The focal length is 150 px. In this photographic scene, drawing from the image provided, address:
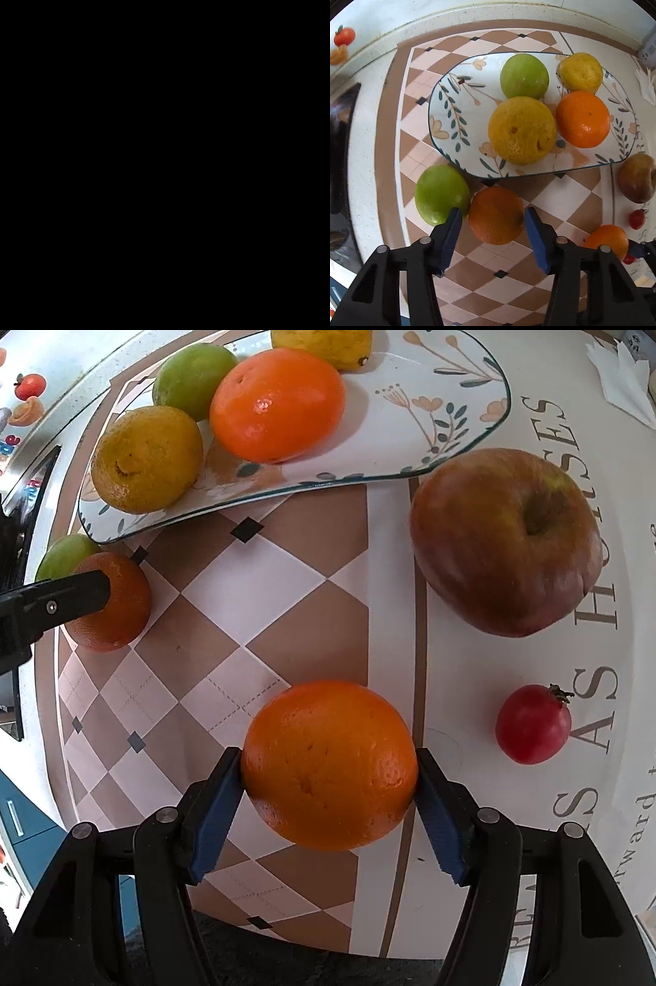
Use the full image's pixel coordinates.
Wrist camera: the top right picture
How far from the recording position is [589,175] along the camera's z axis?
0.548 ft

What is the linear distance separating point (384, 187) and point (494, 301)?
22.5cm

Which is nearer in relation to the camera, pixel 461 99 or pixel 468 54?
pixel 461 99

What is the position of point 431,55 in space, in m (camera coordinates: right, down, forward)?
(-0.104, -0.184, 0.200)

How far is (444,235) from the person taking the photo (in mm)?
81

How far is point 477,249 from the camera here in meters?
0.162

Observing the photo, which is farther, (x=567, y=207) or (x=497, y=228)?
(x=567, y=207)

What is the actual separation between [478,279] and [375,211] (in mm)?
176

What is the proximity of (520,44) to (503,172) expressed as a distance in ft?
0.702

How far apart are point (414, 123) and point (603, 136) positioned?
22.8 cm

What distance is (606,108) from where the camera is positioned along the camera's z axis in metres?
0.121

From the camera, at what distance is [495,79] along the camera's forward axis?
17.8 centimetres

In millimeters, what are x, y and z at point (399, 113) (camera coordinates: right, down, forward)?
(-136, -74, 188)

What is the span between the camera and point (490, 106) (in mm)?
174

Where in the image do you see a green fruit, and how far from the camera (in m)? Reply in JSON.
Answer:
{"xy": [523, 76], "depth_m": 0.129}

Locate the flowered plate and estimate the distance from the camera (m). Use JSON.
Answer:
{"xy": [446, 105], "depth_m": 0.167}

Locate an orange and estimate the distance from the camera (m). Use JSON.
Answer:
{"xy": [582, 119], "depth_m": 0.122}

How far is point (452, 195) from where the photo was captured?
0.126 m

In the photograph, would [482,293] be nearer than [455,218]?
No

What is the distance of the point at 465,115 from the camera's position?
173mm
